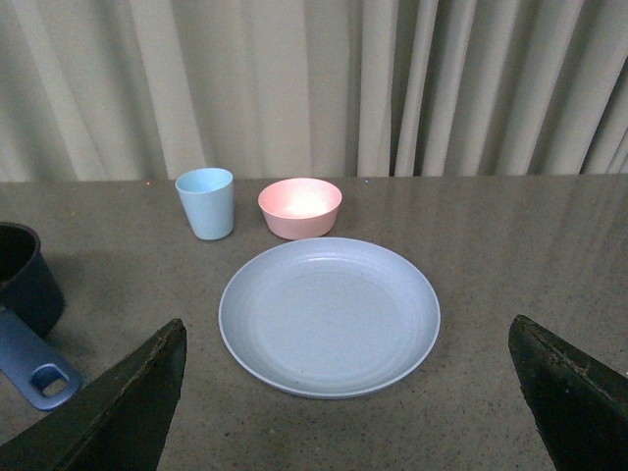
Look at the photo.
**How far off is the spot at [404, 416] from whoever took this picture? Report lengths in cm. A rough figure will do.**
33cm

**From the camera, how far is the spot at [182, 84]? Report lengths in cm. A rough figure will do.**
62cm

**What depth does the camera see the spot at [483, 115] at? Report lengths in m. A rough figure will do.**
0.66m

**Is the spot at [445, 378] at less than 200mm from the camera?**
no

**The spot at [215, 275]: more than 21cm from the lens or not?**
yes

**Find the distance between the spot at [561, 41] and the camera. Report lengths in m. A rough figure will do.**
0.58m

